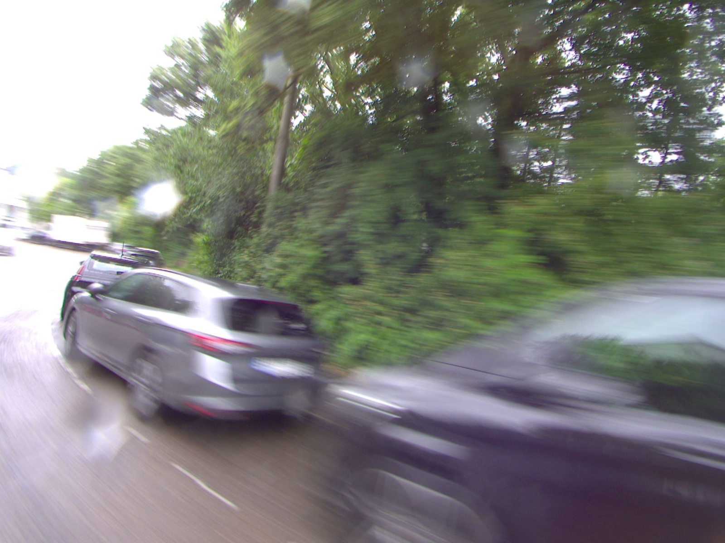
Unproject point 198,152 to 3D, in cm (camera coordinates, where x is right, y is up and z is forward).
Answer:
(-429, 299, 1181)

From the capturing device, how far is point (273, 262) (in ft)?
32.3

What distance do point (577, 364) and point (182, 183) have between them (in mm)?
12405

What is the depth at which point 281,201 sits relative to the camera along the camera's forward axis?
10231mm

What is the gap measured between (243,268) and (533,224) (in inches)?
275

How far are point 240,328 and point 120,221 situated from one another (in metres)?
49.9

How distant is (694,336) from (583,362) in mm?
1875

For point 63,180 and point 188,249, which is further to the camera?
point 63,180

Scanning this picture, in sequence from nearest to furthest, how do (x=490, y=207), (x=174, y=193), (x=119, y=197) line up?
(x=490, y=207) → (x=174, y=193) → (x=119, y=197)

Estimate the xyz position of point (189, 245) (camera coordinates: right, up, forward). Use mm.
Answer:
(-15694, 2285, 40647)

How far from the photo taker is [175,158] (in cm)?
1438

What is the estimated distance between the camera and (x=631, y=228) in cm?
626

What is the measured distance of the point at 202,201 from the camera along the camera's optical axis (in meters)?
12.8

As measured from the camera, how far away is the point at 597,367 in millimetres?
2119

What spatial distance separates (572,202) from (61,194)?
9033cm

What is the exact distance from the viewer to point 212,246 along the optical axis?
13.7 m

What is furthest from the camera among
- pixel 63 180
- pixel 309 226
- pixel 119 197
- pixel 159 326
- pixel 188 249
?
pixel 63 180

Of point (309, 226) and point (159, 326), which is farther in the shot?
point (309, 226)

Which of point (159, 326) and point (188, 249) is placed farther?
point (188, 249)

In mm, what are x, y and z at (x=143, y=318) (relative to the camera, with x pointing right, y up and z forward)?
(-2346, -487, 4788)

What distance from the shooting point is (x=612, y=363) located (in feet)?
6.94

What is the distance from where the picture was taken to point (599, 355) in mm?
2185

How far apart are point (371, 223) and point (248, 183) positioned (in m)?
5.60
